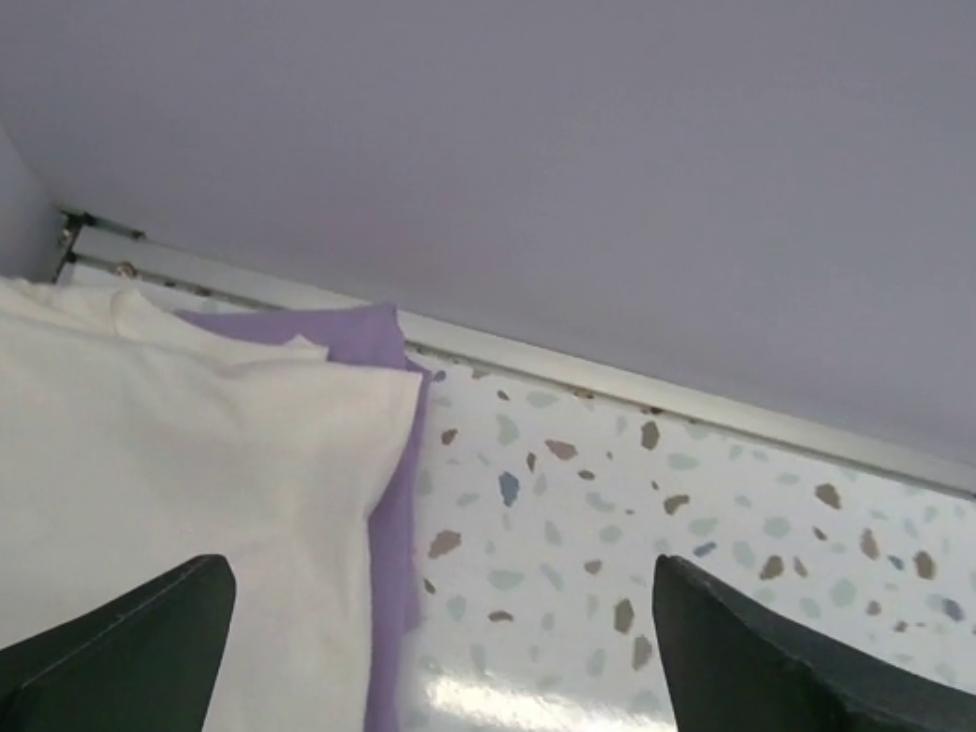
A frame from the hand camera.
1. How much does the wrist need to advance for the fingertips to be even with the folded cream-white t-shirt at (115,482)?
Looks like 15.0 cm.
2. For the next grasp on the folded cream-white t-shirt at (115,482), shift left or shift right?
Looks like left.
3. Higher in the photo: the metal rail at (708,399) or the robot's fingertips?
The metal rail at (708,399) is higher in the photo.
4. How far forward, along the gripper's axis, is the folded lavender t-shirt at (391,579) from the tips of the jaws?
Approx. 11.5 cm.
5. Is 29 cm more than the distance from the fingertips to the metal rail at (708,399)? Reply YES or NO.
NO.
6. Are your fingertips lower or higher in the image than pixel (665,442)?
The fingertips are lower in the image.
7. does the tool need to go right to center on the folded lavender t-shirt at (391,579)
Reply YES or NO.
NO.
